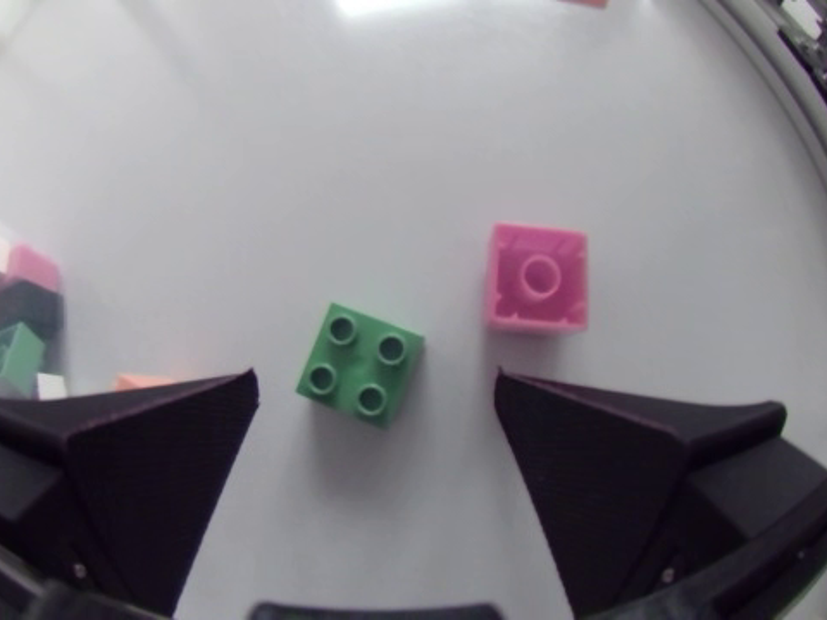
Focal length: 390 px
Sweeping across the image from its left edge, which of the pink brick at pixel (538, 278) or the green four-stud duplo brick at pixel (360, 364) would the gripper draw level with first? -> the green four-stud duplo brick
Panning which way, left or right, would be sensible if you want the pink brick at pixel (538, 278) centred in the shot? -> right
